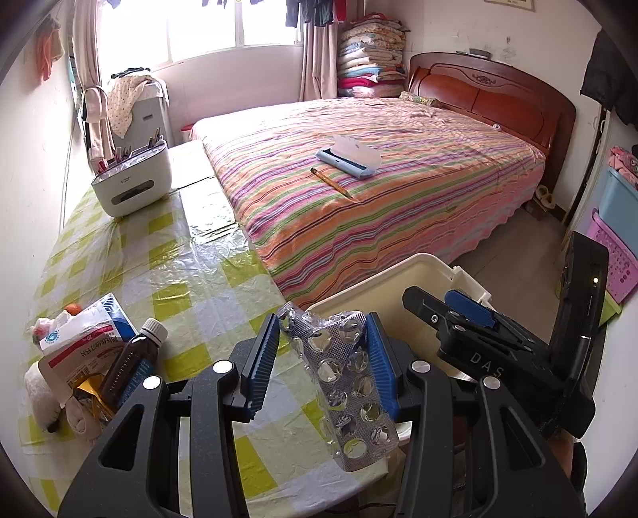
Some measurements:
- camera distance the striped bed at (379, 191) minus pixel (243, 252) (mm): 126
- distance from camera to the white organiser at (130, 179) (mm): 382
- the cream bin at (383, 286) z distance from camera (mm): 301
